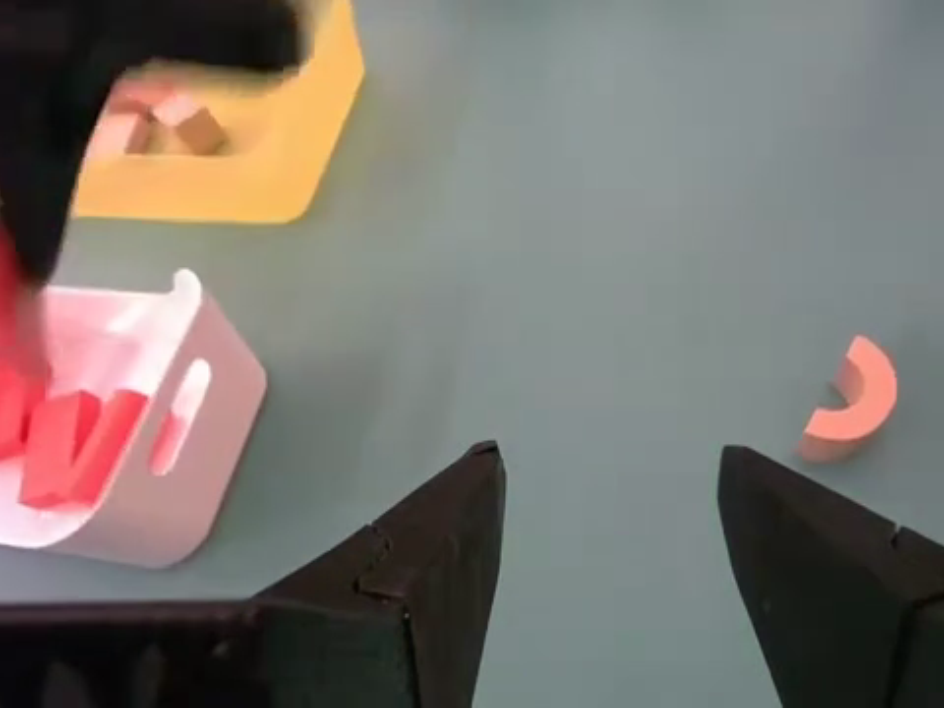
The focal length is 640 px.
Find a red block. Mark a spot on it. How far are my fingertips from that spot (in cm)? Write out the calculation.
Where the fingertips would meet: at (615, 471), depth: about 11.0 cm
Red block: at (63, 421), depth: about 35.4 cm
Forward = object depth - fingertip depth = 35.4 - 11.0 = 24.4 cm
Right of the fingertips: about -28.7 cm
Down from the fingertips: about 1.6 cm
Distance = sqrt(forward^2 + right^2 + down^2) = sqrt(24.4^2 + (-28.7)^2 + 1.6^2) = 37.7 cm
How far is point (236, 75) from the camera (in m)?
0.162
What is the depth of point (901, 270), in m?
0.363
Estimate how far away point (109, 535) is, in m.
0.271
